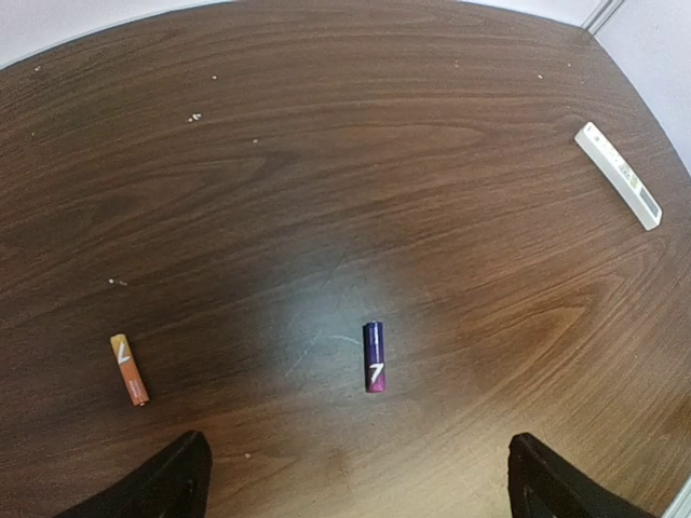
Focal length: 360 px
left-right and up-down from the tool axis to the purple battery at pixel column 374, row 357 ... Right 0.4 inches, then down 2.0 inches
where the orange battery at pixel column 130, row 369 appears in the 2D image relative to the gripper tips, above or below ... Above
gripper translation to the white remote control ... Right 11.9 inches, then up 1.9 inches, then forward 11.6 inches
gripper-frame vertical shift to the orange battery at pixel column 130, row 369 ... Down 1.6 inches
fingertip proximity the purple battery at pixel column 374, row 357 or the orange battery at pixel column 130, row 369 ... The purple battery
